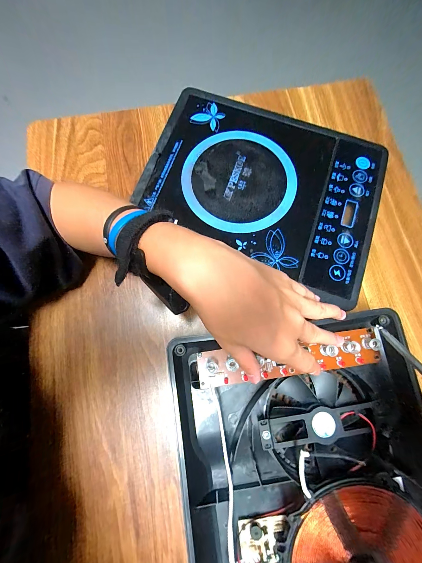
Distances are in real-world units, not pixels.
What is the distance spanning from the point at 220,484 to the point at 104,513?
0.450 ft

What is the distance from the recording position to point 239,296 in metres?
0.173

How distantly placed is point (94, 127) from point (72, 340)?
34.1 cm

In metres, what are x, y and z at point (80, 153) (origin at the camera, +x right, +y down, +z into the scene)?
(-0.212, -0.208, 0.380)

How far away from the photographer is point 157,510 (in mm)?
270

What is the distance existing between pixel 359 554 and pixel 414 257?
14.35 inches

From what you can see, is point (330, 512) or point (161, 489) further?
point (161, 489)

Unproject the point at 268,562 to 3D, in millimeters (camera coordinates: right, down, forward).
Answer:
(61, 296, 246)

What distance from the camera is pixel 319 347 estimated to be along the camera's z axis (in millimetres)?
269

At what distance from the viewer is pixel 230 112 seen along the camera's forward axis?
375 millimetres

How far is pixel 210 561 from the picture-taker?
0.255 meters

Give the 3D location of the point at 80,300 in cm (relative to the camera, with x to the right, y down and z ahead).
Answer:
(-18.1, 2.7, 32.3)

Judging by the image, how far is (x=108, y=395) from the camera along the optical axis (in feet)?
0.974

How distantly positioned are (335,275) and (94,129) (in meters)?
0.442

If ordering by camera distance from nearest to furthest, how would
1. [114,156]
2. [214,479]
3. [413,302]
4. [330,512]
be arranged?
[330,512] < [214,479] < [413,302] < [114,156]

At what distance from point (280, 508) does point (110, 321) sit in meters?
0.299

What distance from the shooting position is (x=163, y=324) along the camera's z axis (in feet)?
1.041

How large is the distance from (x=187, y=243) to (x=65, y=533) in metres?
0.380

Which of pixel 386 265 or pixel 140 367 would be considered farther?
pixel 386 265

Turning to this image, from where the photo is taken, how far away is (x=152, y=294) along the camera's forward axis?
32.1cm

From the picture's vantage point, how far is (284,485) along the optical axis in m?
0.266

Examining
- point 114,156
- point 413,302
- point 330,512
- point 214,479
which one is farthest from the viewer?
point 114,156

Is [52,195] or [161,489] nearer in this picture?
[52,195]
